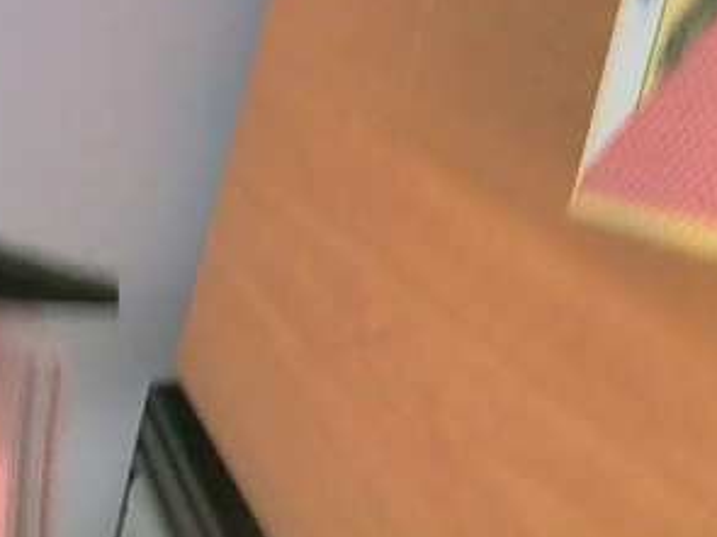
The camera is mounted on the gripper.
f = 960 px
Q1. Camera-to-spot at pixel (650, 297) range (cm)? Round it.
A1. About 26 cm.

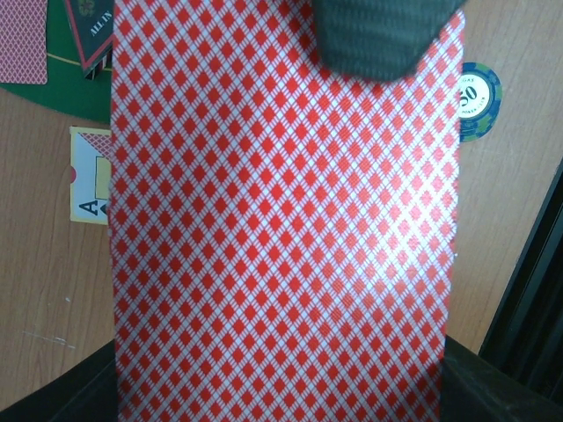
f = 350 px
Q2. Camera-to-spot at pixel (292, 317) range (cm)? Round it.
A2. About 6 cm.

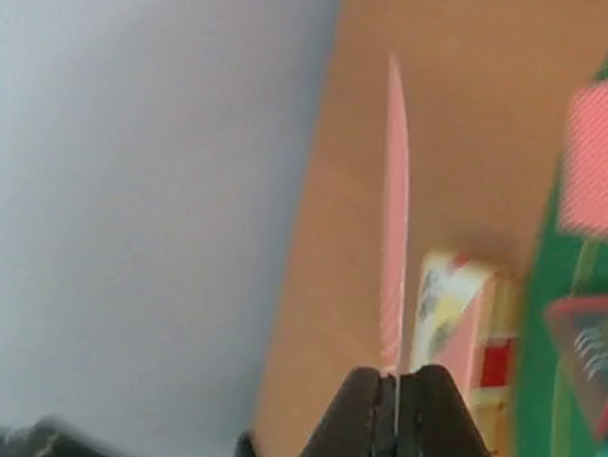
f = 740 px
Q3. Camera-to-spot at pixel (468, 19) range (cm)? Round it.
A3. About 42 cm.

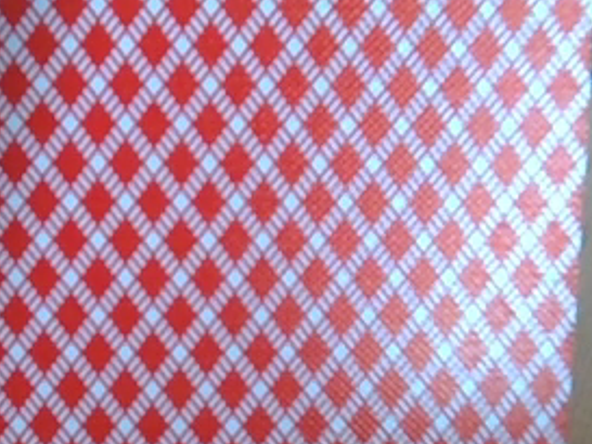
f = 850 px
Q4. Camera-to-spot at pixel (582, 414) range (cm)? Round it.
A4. About 26 cm.

